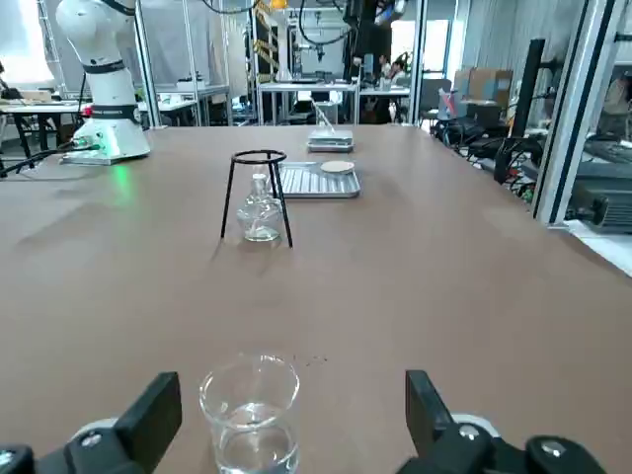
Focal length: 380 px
Estimate the real-world distance between point (348,327) and the tripod at pixel (283,206).
0.228m
Point (164,174) closer than the tripod at pixel (283,206)? Reply YES or NO.
NO
Which is the more faraway one, the alcohol lamp at pixel (262,219) or point (348,327)?
The alcohol lamp at pixel (262,219)
Does the camera see point (573,95) from a shorter distance than point (197,322)? Reply YES or NO.
NO
How far does the camera sit from point (178,135)?
1.505m
how far between point (278,285) and the alcohol lamp at pixel (262,219)
0.138m
From the camera's point of view, is point (278,285) more than 0.27m away? Reply YES or NO.
YES
Is point (214,272) more distant from the camera than 0.6m? Reply YES or NO.
NO
